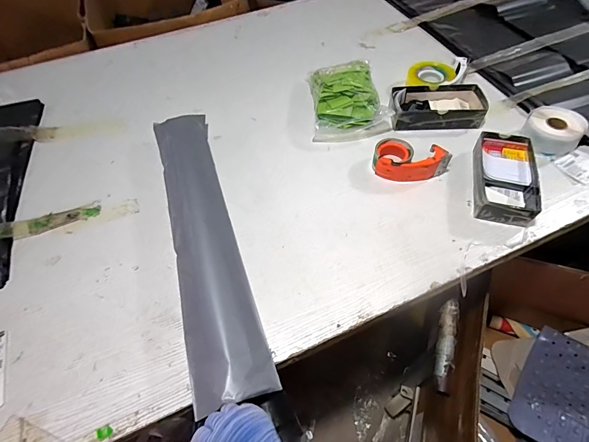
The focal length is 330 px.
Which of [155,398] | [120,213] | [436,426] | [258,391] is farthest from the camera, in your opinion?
[436,426]

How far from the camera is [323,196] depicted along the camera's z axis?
2.410 feet

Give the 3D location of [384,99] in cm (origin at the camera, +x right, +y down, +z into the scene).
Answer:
(25.6, -34.7, 93.8)

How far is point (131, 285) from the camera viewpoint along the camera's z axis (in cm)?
62.8

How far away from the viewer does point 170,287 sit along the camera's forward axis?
61.9 cm

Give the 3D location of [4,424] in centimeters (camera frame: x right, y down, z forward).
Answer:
(-43.9, 30.9, 49.9)

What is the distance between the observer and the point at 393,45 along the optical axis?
1.063 meters

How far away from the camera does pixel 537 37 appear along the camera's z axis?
39.06 inches

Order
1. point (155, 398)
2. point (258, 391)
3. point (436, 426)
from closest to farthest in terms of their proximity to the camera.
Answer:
point (258, 391), point (155, 398), point (436, 426)

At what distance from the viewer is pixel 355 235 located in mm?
675

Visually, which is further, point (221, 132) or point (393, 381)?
point (393, 381)

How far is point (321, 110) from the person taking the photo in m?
0.825

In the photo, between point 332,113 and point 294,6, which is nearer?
point 332,113

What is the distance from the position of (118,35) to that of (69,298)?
109.6 cm

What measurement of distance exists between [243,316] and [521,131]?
0.778 metres

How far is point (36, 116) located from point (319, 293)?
3.142 feet

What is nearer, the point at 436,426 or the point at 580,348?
the point at 436,426

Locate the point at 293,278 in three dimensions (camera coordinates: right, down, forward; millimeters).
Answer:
(-1, 108, 624)

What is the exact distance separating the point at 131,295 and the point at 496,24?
129.7 cm

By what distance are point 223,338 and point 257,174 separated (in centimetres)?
39.5

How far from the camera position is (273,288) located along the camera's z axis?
0.613 m

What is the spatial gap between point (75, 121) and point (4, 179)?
23.0 centimetres

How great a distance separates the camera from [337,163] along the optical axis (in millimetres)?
785
